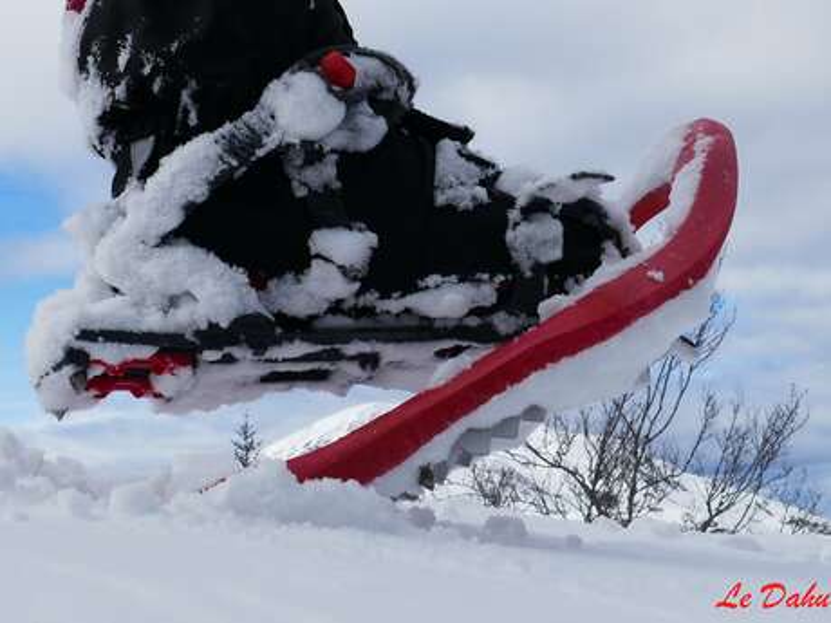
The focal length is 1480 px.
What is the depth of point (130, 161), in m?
1.012
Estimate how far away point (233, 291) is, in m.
0.956
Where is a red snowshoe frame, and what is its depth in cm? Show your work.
Position in the image: (557, 329)
Edge pixels: (300, 477), (737, 188)
Apparent size = √((737 − 300)² + (477 − 188)²) = 524 px
Physical size ≈ 33.0 cm
Depth = focal length × physical size / apparent size = 1480 × 33.0 / 524 = 93.2 cm
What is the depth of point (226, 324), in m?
0.950
